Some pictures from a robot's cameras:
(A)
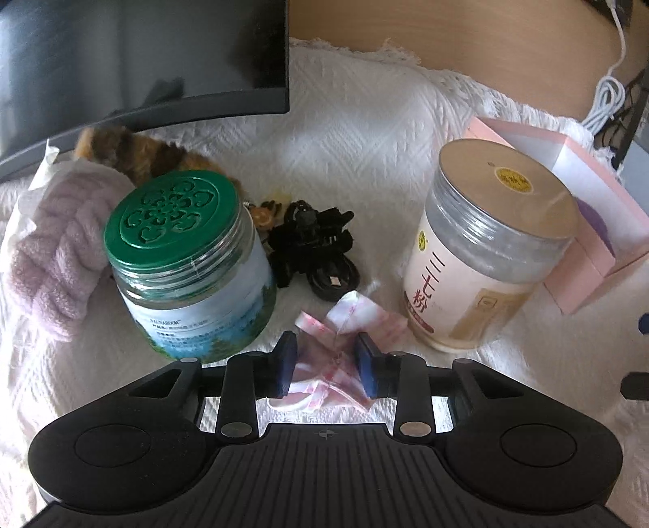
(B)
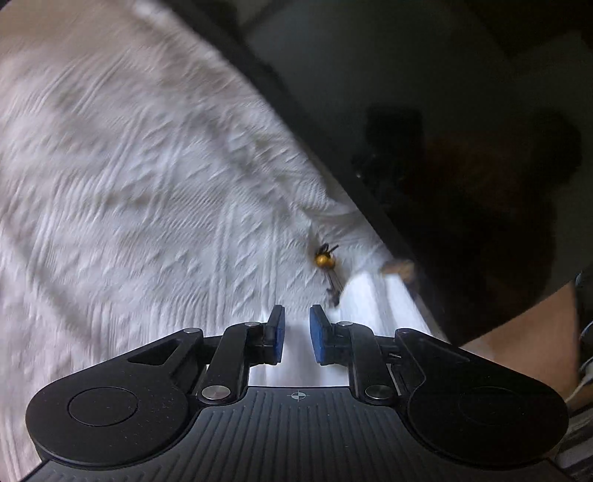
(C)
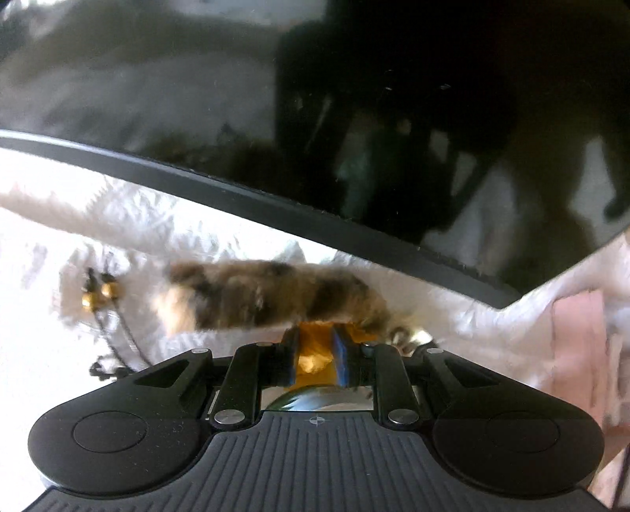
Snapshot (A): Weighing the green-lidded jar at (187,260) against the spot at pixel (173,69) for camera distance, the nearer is the green-lidded jar at (187,260).
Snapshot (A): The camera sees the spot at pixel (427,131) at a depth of 26.6 centimeters.
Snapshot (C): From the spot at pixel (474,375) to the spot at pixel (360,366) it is 4.0 centimeters.
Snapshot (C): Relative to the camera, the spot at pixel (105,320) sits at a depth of 12.9 centimeters.
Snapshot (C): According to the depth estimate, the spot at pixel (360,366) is 9.7 centimeters from the camera.
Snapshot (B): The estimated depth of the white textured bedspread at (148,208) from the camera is 16.3 centimeters.
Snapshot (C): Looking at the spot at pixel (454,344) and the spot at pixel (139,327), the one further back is the spot at pixel (454,344).
